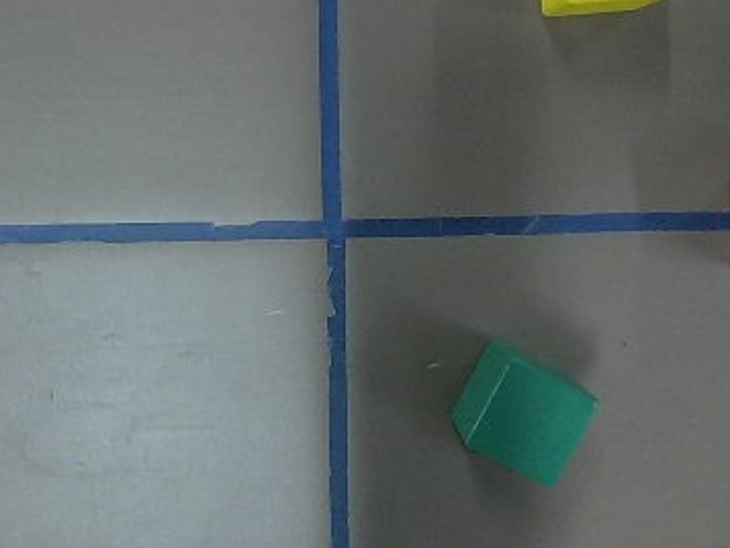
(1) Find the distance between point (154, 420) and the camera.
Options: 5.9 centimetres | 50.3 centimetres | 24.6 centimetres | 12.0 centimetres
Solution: 50.3 centimetres
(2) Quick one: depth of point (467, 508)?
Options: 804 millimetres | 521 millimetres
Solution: 521 millimetres
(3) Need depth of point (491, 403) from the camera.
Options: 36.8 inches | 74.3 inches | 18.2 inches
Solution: 18.2 inches
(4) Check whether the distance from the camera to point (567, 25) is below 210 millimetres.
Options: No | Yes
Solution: No
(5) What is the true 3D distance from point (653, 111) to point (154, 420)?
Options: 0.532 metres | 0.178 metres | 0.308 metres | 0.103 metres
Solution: 0.308 metres
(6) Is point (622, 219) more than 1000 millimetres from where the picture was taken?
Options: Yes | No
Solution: No
